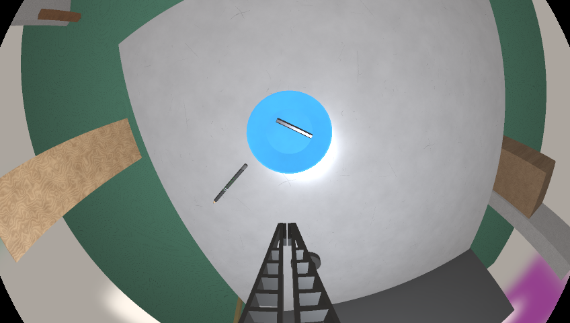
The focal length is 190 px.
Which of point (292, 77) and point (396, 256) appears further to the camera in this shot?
point (396, 256)

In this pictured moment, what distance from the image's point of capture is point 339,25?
296 millimetres

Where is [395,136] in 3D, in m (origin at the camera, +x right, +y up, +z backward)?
(0.249, 0.057, -0.379)

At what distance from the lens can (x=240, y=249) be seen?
511mm

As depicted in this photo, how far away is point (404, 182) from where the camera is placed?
0.423 meters

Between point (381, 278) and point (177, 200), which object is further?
point (381, 278)

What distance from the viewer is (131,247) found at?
1.690 m

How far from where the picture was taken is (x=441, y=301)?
44.9 cm

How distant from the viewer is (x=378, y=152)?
39.4 centimetres

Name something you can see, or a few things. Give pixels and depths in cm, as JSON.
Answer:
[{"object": "pencil", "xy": [230, 182], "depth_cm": 41.5}, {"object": "plate", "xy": [285, 140], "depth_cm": 38.3}]

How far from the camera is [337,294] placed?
0.618m

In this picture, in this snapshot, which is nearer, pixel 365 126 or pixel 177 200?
pixel 365 126

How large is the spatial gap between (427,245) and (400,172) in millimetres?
401

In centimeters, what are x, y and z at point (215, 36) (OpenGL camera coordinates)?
(-13.8, 24.7, -30.5)

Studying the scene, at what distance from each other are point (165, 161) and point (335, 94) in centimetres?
42.0

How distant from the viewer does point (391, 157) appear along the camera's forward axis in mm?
398

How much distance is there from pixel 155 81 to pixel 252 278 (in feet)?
2.155

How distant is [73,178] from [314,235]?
1265 millimetres
